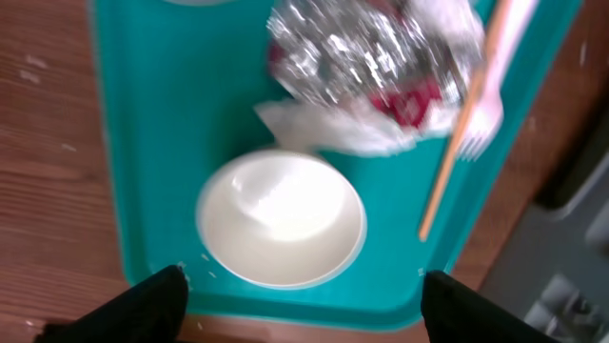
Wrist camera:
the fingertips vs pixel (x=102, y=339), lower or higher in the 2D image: higher
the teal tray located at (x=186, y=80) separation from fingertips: 18.5 centimeters
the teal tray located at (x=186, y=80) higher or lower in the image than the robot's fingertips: higher
